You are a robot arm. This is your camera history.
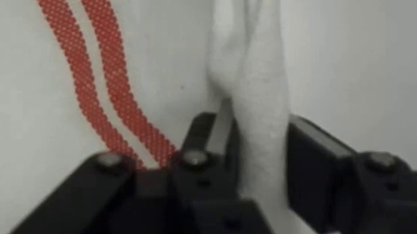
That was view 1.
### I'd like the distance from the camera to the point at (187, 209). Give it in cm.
10.7 cm

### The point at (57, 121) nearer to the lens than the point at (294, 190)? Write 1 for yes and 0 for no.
0

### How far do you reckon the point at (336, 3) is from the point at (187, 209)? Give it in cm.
12.8 cm

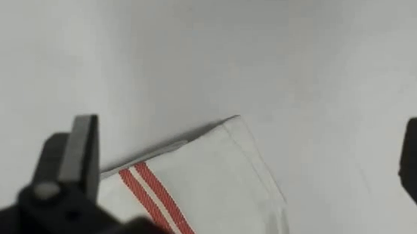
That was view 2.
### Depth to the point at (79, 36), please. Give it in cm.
39.1 cm

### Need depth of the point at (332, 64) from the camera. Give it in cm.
40.4 cm

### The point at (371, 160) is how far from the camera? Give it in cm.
44.3 cm

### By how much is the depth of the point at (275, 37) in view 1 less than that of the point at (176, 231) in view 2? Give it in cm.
30.9 cm

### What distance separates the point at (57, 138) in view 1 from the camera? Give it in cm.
21.6 cm

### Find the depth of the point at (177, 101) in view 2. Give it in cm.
41.8 cm

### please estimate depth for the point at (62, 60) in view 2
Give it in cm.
40.0 cm

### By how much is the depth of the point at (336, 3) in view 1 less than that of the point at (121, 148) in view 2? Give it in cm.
22.9 cm

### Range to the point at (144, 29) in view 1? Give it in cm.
20.6 cm

